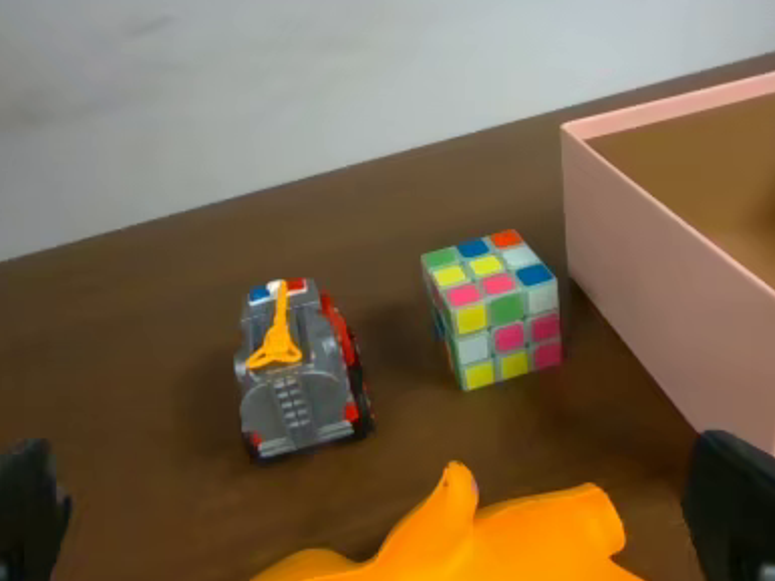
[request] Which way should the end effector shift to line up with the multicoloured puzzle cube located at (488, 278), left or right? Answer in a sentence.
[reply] Pretty sure it's right.
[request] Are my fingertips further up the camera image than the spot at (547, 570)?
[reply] Yes.
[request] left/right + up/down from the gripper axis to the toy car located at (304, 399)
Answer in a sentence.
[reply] Move 3.4 centimeters left and 12.3 centimeters down.
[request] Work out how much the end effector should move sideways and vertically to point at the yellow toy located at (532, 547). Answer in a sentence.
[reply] Go 5.0 centimeters right and 11.1 centimeters down.
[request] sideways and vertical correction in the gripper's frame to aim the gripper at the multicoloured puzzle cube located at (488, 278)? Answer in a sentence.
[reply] Shift 5.5 centimeters right and 9.4 centimeters down.
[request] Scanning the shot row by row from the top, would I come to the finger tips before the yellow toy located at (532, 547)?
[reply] Yes.
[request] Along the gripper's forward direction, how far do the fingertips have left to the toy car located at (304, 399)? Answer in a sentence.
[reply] It's 16.3 centimeters.
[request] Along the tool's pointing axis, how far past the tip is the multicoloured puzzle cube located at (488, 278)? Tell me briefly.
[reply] 22.3 centimeters along the approach axis.
